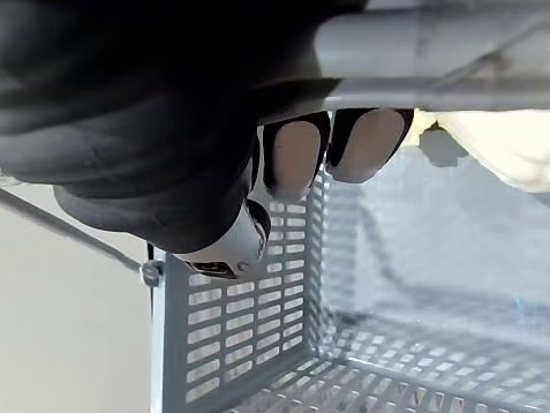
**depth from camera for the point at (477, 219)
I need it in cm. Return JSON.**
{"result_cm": 31.2}

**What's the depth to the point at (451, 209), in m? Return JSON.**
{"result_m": 0.321}

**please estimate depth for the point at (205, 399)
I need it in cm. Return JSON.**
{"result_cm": 26.8}

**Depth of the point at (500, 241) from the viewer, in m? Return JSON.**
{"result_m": 0.305}

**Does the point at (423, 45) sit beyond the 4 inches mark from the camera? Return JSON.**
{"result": false}

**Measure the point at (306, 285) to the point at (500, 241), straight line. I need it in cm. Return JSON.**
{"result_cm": 17.1}

